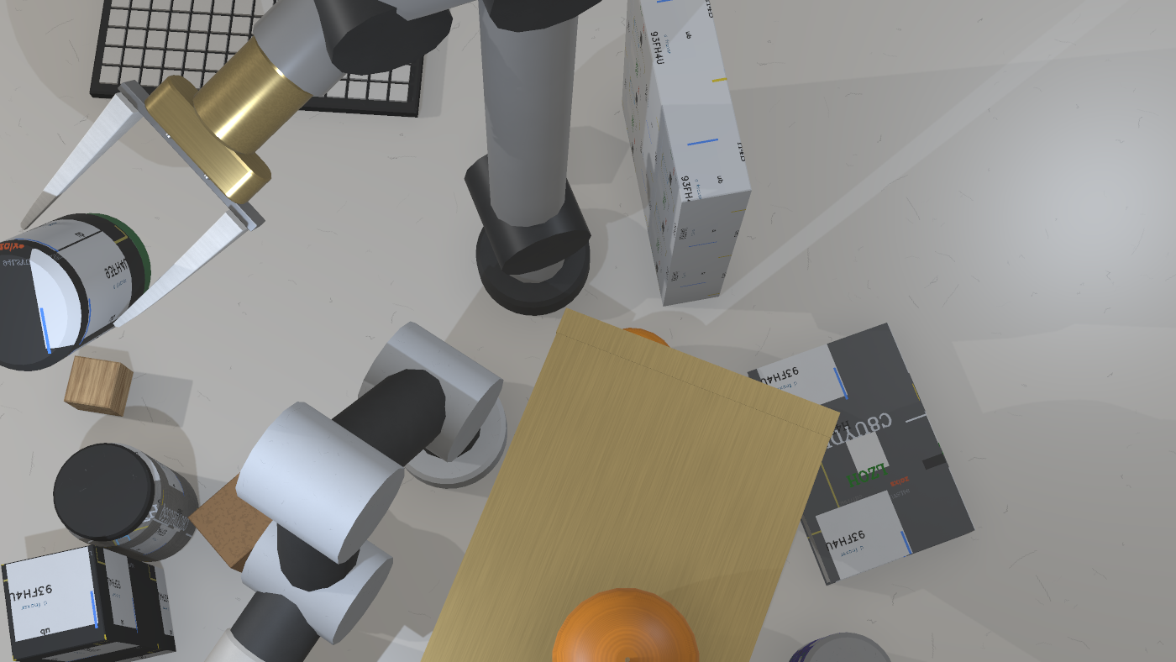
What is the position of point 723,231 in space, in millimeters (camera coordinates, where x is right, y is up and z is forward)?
(104, 76, 1163)

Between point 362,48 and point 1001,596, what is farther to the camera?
point 1001,596

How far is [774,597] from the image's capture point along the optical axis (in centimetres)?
128.6

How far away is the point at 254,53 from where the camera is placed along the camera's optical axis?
0.910 metres

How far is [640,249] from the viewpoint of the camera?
1.363 metres

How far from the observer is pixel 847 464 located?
4.226 feet

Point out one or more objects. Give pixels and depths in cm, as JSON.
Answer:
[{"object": "jar", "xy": [66, 286], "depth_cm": 92.5}]

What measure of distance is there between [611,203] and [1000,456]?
1.341 feet

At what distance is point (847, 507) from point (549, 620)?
1.512 feet

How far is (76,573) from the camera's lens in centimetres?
110.1

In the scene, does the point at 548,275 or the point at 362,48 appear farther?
the point at 548,275

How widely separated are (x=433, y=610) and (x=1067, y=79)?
0.752m

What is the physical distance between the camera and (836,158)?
54.50 inches

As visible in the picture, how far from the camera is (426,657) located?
2.894 ft

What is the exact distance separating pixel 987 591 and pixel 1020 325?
0.778 feet

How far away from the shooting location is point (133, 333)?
1344mm

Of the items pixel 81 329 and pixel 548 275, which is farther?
pixel 548 275

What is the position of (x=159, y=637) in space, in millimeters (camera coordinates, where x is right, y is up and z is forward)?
(-348, -249, 1231)
